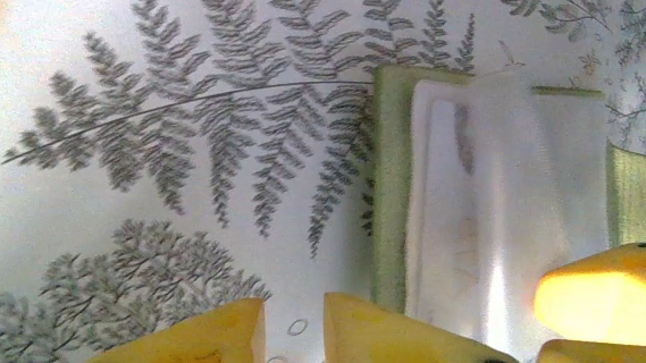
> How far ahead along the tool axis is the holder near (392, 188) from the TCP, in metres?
0.048 m
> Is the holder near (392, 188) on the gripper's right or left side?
Right
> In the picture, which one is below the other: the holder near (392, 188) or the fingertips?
The fingertips
